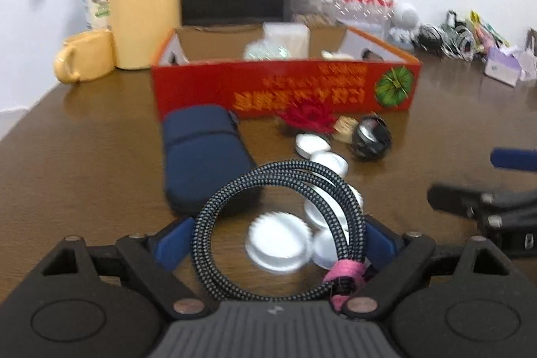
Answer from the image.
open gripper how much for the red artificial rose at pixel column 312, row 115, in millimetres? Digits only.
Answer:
50
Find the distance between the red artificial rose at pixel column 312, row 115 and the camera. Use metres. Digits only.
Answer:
0.290
